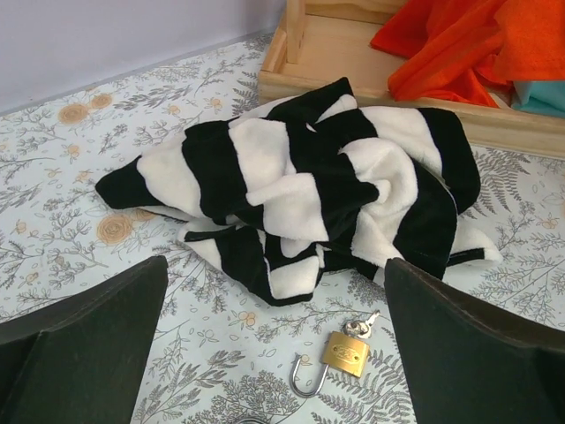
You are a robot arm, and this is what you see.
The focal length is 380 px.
Can you see the key? Answer: Yes.
